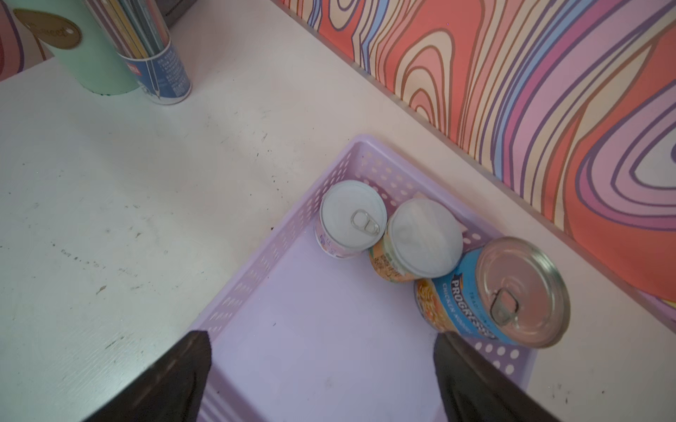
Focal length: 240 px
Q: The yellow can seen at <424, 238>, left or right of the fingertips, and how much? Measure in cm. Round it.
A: 9 to the right
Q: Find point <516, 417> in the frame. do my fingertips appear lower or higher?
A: higher
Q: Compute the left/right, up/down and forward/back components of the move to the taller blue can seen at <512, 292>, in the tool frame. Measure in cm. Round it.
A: 16 to the right / 7 down / 9 forward
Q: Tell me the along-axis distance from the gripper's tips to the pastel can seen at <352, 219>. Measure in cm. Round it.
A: 16
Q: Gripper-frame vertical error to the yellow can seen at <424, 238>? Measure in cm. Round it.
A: 4 down
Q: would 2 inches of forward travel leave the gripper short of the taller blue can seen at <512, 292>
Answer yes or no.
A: yes
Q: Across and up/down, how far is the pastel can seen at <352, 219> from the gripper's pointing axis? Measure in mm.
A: 24 to the right / 35 down
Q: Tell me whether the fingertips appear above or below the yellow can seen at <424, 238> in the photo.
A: below
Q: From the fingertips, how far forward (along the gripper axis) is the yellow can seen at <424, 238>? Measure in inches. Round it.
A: 6
